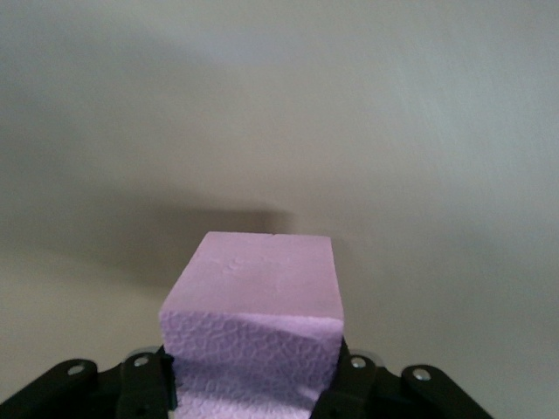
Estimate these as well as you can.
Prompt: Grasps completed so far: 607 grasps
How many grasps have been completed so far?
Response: 607 grasps have been completed so far.

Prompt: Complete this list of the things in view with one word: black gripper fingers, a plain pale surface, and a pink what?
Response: Block

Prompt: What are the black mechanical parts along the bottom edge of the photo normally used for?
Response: Gripping and holding objects

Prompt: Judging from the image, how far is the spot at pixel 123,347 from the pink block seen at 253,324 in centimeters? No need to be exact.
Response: around 17 cm

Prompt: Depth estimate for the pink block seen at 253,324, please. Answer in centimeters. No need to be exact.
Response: around 11 cm

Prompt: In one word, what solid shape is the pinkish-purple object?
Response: Cuboid

